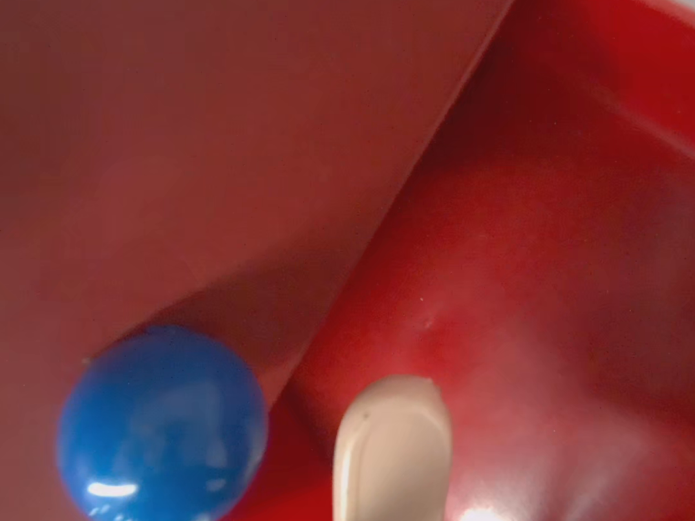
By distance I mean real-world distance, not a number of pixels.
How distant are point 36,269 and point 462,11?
0.228 ft

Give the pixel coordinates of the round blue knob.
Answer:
(162, 435)

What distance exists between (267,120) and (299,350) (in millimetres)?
51

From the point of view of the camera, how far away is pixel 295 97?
62 mm

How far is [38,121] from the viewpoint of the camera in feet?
0.149

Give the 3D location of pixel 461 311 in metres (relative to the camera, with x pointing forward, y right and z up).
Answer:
(0.155, 0.041, -0.018)

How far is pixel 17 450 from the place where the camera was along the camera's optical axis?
0.066 m

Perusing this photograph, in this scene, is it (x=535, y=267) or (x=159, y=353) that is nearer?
(x=159, y=353)

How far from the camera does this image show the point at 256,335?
85mm

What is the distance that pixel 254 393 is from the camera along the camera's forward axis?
0.231 feet

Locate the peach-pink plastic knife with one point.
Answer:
(392, 485)

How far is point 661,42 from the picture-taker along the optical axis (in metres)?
0.088

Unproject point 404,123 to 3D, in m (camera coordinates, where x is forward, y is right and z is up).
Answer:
(0.078, 0.010, 0.022)

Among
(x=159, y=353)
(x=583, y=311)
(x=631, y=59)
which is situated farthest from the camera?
(x=583, y=311)

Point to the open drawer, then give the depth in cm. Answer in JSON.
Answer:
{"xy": [650, 210], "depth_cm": 12.2}

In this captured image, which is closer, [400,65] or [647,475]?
[400,65]

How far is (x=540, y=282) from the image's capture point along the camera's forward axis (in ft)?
0.455

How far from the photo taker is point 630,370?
0.402ft

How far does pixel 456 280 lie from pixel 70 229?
0.127 meters

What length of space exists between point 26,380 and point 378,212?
63 millimetres
